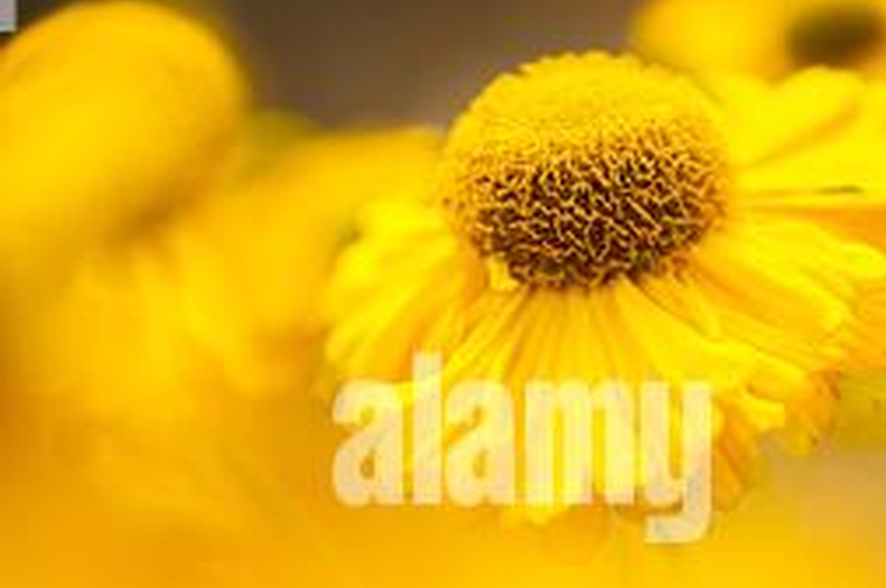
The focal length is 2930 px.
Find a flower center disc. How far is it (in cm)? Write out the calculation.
Position in the image: (586, 169)
Opposite edges: (443, 183), (726, 155)
Apparent size = sqrt((726 - 443)^2 + (183 - 155)^2) = 284 px
Real size ≈ 2.0 cm
Distance from the camera = focal length * real size / apparent size = 2930 * 2.0 / 284 = 20.6 cm
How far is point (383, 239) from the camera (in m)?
0.210
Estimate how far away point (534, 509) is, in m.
0.207
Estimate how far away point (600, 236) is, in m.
0.205
